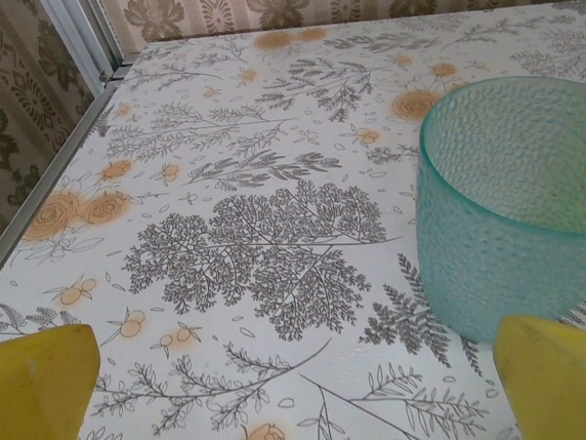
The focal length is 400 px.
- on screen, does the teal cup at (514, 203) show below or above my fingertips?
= above
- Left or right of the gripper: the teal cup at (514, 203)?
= right
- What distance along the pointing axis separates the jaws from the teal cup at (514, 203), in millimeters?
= 90
